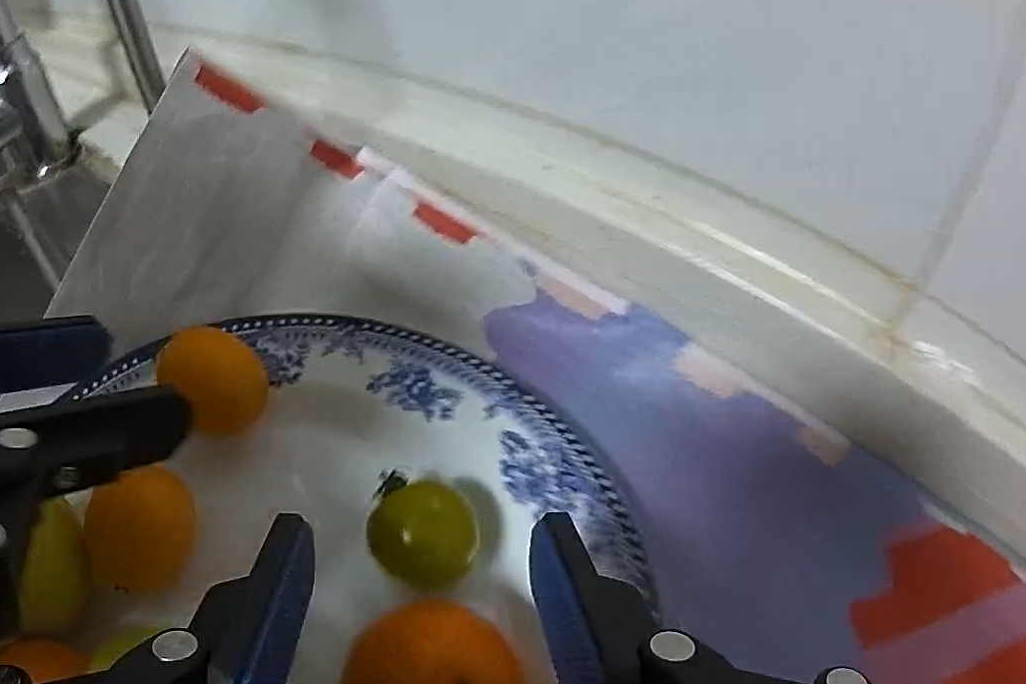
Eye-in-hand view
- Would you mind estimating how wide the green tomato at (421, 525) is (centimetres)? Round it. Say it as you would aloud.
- Three centimetres.
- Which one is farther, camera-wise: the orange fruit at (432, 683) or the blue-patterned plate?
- The blue-patterned plate.
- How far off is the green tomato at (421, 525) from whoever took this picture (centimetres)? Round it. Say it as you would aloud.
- Fifteen centimetres.
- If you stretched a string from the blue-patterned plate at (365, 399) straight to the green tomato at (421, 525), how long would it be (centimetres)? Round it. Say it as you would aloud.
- Six centimetres.
